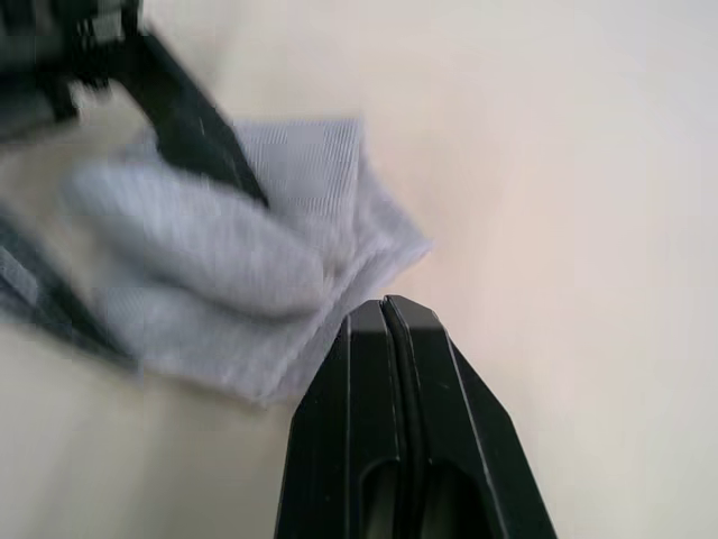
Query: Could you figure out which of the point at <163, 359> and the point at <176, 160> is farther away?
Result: It would be the point at <176, 160>.
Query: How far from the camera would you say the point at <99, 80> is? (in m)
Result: Estimated at 0.131 m.
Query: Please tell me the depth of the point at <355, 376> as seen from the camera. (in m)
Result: Close to 0.065 m.
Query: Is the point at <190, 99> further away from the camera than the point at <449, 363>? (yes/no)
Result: yes
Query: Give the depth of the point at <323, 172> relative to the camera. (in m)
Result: It's about 0.132 m away.
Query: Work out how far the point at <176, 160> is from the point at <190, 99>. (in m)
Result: Somewhere around 0.019 m.
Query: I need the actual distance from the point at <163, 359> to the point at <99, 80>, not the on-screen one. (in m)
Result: approx 0.089 m
